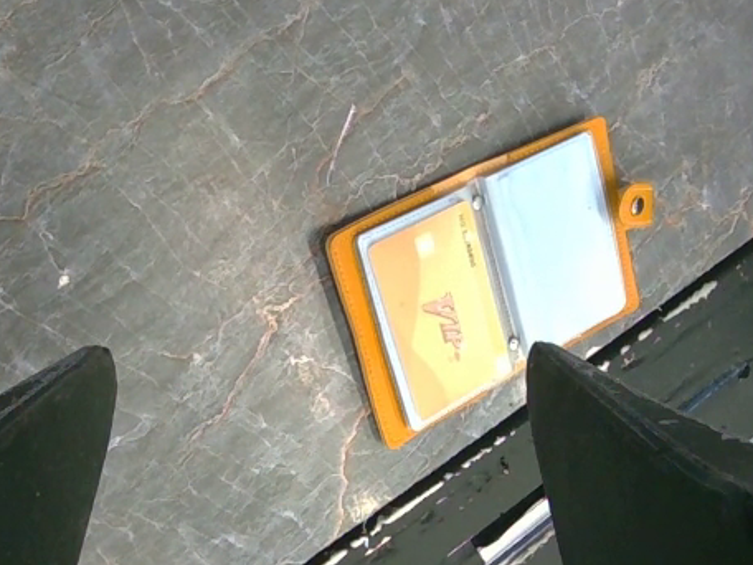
[request] Distance the end effector must still advance to draw even with the gold credit card (millimetres)?
[reply] I'd say 112 mm.
[request] Could you tell me how far to the left or right the gold credit card is from the fingers (millimetres)?
[reply] 47 mm to the right, more or less.
[request] Distance between end-effector fingertips and the card holder at <483, 268> (millimetres)?
[reply] I'd put it at 186 mm.
